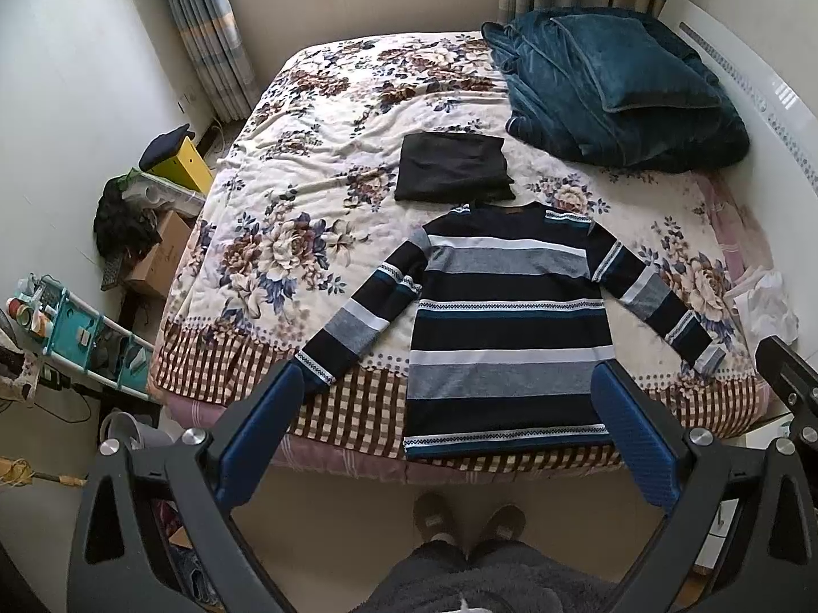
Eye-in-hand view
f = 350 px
* **the folded black garment width:** 0.36 metres.
* **lens-to-floral bed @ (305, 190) distance:** 1.11 metres.
* **camera range to the folded black garment:** 1.12 metres.
